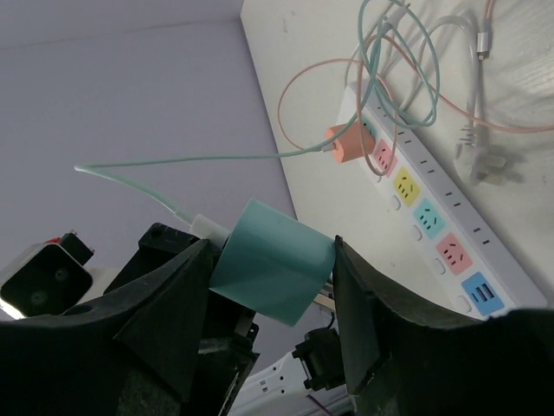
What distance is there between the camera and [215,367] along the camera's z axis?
152 mm

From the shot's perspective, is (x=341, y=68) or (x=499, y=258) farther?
(x=341, y=68)

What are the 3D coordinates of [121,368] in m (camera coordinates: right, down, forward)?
(-0.032, 0.032, 0.067)

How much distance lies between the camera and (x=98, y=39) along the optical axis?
2.566 feet

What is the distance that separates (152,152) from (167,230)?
0.622 m

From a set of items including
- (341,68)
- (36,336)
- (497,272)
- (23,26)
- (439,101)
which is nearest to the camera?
(36,336)

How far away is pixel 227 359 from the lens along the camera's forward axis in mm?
144

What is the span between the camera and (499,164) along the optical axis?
0.274m

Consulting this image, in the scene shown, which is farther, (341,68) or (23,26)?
(23,26)

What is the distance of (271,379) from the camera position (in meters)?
0.523

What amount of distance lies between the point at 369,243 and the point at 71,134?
682 millimetres

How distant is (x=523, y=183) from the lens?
27.2 centimetres

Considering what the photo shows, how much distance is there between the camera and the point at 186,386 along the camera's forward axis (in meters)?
0.110

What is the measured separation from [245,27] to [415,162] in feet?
2.286

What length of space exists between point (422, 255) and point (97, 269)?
0.312 meters

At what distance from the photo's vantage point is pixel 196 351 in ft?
0.403

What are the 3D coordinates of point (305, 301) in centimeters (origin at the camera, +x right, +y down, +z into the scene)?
(0.9, 3.9, 14.1)

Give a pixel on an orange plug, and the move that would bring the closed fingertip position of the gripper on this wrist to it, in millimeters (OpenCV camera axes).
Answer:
[346, 144], offset (76, -88, 235)
